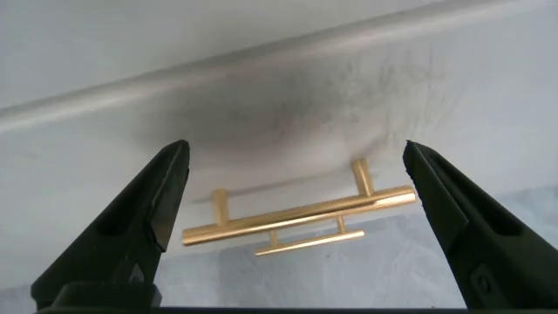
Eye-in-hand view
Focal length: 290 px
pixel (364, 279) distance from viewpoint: 53 cm
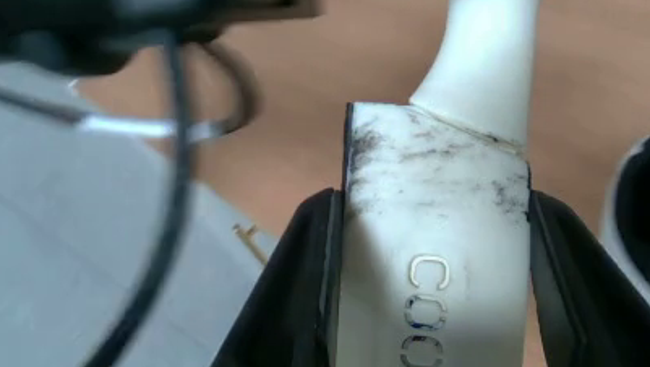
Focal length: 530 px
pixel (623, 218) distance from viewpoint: 24 cm
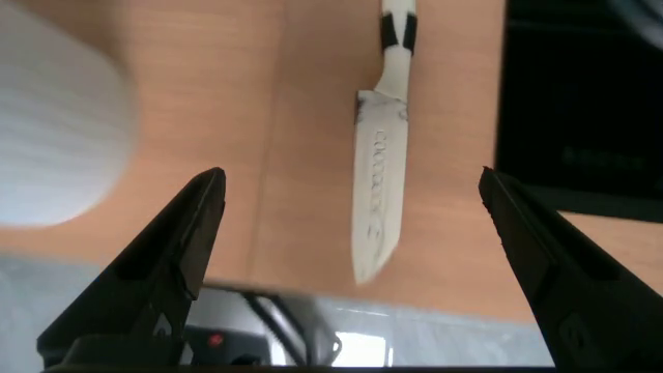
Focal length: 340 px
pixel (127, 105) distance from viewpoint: 28 cm
